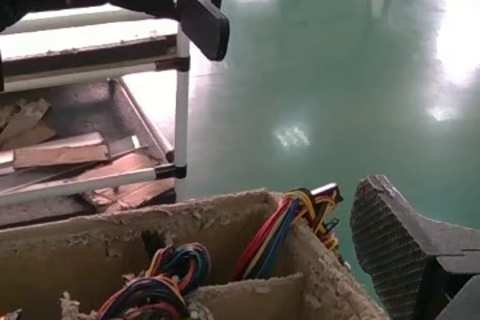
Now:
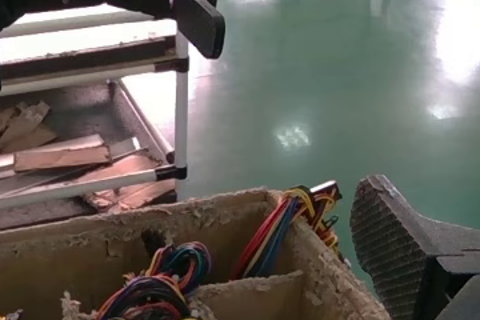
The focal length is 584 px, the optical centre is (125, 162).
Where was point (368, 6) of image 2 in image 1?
[369, 6]
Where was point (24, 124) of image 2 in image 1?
[24, 121]
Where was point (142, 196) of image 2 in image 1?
[141, 195]
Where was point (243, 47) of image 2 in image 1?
[244, 46]
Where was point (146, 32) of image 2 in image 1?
[147, 31]
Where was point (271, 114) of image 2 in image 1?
[271, 113]
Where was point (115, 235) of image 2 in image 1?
[115, 235]
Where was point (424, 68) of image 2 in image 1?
[424, 70]
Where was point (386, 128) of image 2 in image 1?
[385, 129]
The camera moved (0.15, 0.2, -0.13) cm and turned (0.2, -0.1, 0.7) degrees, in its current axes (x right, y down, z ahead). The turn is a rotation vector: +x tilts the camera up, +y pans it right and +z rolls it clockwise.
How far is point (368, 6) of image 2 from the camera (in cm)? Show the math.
Same point in image 1: (369, 6)
Lens distortion: small
Corrected for the turn = (369, 6) rotated by (-0.2, 0.1, -0.7) degrees = (368, 5)
Parallax in y = 5 - 6 = -1 px, too small to triangulate
Estimated depth ~ 354.0 cm
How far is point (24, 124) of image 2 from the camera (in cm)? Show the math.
Same point in image 1: (24, 121)
Lens distortion: small
Corrected for the turn = (24, 121) rotated by (-0.2, 0.1, -0.7) degrees = (25, 124)
Parallax in x = 25 - 24 = 1 px, too small to triangulate
Estimated depth ~ 161.8 cm
